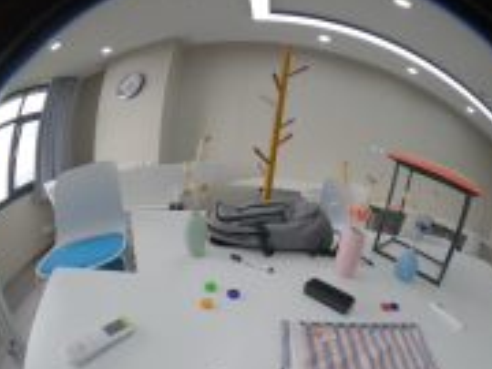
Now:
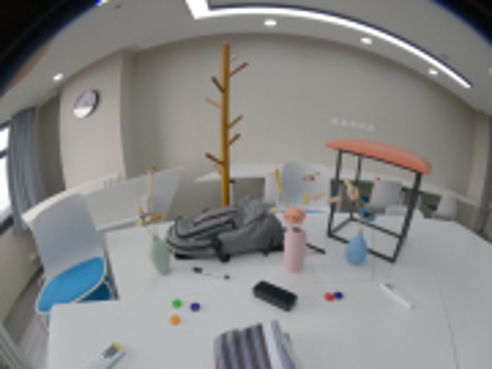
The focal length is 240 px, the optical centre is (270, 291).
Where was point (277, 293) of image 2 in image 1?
[333, 293]
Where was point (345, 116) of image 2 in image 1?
[385, 144]
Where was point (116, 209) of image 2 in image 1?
[145, 192]
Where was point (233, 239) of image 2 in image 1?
[281, 231]
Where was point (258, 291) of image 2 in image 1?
[310, 287]
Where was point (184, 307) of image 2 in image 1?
[219, 292]
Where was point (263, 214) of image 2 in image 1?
[316, 212]
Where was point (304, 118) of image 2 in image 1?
[345, 141]
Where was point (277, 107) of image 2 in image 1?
[320, 125]
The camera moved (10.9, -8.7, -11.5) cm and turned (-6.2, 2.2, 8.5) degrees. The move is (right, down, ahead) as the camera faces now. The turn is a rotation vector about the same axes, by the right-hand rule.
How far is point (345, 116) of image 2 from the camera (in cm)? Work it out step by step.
Match in image 1: (385, 144)
Lens distortion: too large to triangulate
Estimated depth: about 213.2 cm
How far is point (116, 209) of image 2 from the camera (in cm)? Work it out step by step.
Match in image 1: (145, 192)
Lens distortion: too large to triangulate
Estimated depth: about 139.9 cm
